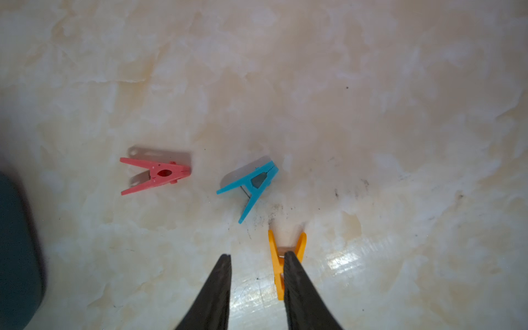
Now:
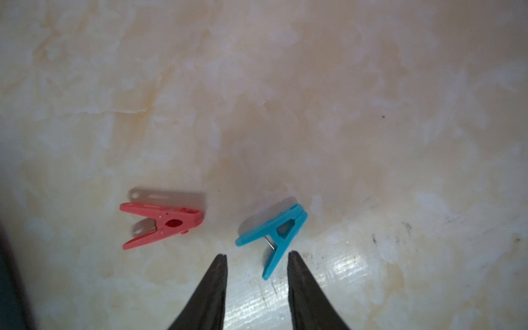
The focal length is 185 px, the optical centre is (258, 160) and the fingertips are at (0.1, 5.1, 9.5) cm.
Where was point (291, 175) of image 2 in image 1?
[266, 137]
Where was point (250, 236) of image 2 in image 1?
[228, 186]
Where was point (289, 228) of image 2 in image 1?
[262, 180]
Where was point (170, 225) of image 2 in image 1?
[161, 175]
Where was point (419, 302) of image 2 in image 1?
[374, 249]
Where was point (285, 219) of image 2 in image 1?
[259, 172]
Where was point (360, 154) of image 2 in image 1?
[327, 119]
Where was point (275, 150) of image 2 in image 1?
[254, 115]
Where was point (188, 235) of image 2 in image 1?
[177, 186]
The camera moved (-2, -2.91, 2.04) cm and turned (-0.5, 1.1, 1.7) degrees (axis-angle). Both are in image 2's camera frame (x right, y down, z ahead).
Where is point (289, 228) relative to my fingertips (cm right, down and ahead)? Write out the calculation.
In image 1: (262, 180)
Lens distortion: small, but non-square pixels can throw off triangulation
Depth ≈ 12.5 cm
Right of the camera ≈ 2.1 cm
Down from the camera ≈ 4.2 cm
From the fingertips = (right, down, depth) - fingertips = (2.1, 4.2, 12.5) - (0.1, 5.1, 9.5) = (2.0, -0.9, 3.0) cm
Between the fingers? no
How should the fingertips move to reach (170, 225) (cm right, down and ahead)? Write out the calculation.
In image 1: (161, 175)
Lens distortion: small
With the camera's turn undone = (161, 175) rotated by (0.5, -1.1, -1.7) degrees = (157, 176)
Disparity in y = 176 - 225 = -49 px
Pixels from centre = 176 - 160 = 16 px
Depth = (focal length · move down - pixels from centre · move ahead) / disparity = (185 · (-2.91) - 16 · 2.04) / (-49) = (-538.35 - 32.64) / (-49) = -570.99 / (-49) = 11.7 cm
Right of the camera ≈ -5.6 cm
Down from the camera ≈ 3.8 cm
From the fingertips = (right, down, depth) - fingertips = (-5.6, 3.8, 11.7) - (0.1, 5.1, 9.5) = (-5.7, -1.3, 2.2) cm
Between the fingers? no
